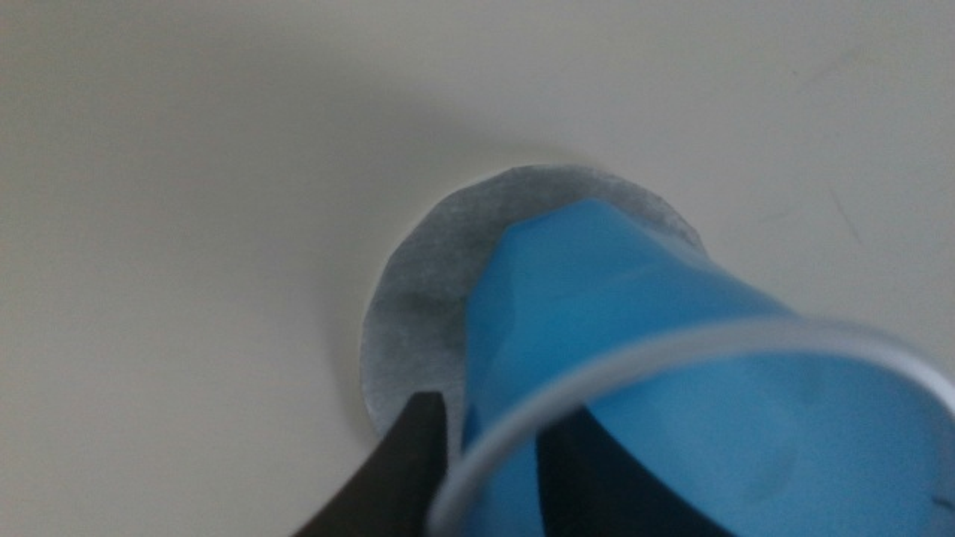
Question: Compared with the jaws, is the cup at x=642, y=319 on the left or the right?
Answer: It's right for the cup at x=642, y=319.

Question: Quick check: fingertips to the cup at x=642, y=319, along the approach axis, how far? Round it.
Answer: The cup at x=642, y=319 is 0.05 metres ahead.

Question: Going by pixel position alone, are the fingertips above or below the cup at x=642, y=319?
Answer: In the 2D image, the fingertips are below the cup at x=642, y=319.

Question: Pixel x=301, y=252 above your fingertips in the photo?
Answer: Yes.

